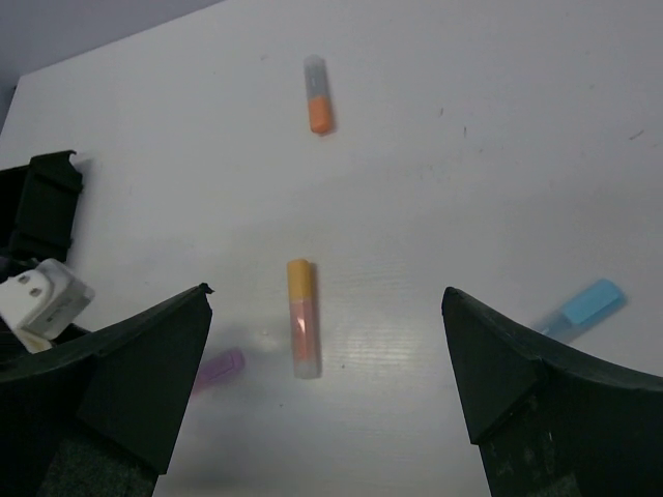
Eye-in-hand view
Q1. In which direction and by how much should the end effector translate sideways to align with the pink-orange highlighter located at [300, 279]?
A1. Left 1.4 inches.

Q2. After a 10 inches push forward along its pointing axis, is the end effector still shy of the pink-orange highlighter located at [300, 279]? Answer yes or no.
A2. No.

